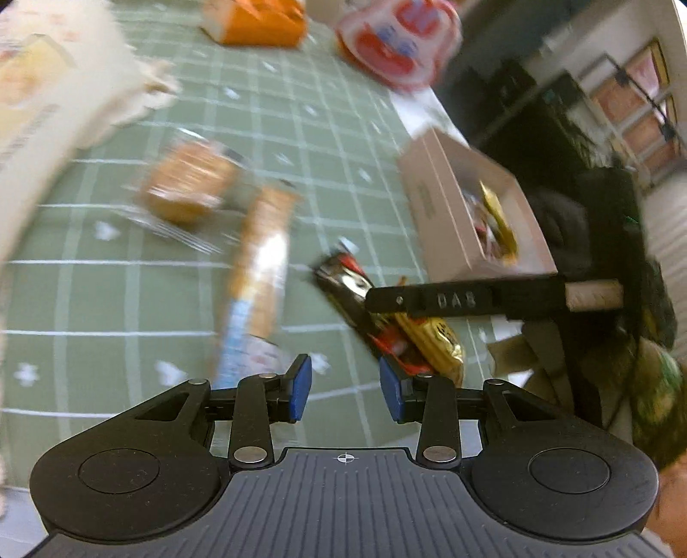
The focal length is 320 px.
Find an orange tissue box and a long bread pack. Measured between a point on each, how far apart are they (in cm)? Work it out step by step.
Orange tissue box: pixel (253, 21), depth ≈ 32.3 cm
Long bread pack: pixel (257, 274), depth ≈ 19.5 cm
Gap in the image plane ≈ 36.6 cm
Depth gap = 32.3 - 19.5 = 12.8 cm
Distance = √(gap in the image plane² + depth gap²) = √(36.6² + 12.8²) = 38.8 cm
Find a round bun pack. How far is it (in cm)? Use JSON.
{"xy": [188, 184], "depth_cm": 18.7}
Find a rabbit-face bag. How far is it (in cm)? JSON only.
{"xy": [395, 38], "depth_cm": 43.3}
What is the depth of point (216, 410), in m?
0.086
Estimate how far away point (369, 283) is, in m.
0.264
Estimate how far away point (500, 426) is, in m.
0.067
